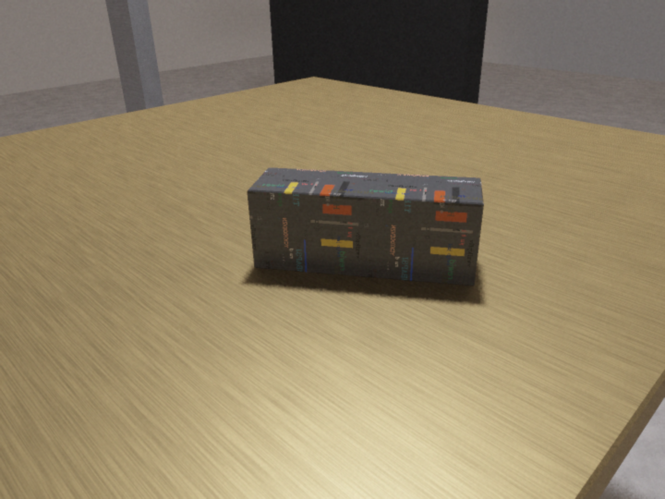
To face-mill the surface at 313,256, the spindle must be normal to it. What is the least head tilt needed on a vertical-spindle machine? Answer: 90 deg.
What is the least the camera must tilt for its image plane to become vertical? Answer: 27 deg.
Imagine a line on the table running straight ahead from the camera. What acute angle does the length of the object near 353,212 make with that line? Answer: 78 deg.
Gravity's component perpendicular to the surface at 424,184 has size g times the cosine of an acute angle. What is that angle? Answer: 0 deg.
